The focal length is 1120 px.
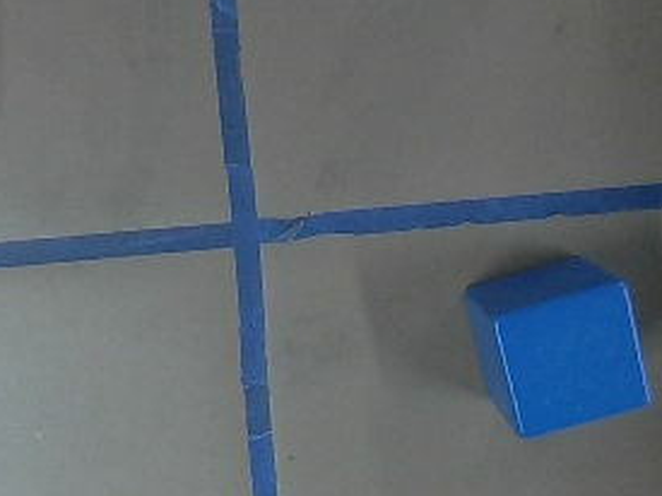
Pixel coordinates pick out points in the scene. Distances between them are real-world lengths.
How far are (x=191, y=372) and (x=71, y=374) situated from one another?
0.049 metres

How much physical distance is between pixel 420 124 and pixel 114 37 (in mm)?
121

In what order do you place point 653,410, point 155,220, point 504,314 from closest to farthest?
point 504,314, point 155,220, point 653,410

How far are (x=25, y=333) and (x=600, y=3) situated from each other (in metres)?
0.255

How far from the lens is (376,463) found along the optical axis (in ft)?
1.518

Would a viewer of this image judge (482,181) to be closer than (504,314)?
No

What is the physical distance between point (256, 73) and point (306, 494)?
17.3 cm

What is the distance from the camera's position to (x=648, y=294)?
46.2cm

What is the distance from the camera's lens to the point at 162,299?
0.443 m

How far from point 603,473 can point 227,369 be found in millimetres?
163

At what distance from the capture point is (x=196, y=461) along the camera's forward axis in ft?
1.493

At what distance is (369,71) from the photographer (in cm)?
43.6

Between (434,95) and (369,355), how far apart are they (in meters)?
0.105

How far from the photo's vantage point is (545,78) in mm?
444

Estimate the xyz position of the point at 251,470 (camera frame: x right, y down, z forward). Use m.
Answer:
(-0.033, 0.092, 0.458)

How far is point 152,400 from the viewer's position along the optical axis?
1.473 ft

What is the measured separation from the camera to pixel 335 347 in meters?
0.453

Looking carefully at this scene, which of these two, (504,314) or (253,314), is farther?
(253,314)

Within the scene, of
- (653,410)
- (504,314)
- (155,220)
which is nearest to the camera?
(504,314)

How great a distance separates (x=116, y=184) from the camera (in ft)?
1.421

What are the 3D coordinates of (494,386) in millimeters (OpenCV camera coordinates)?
(64, 54, 441)

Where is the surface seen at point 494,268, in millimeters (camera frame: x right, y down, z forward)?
(65, 9, 454)
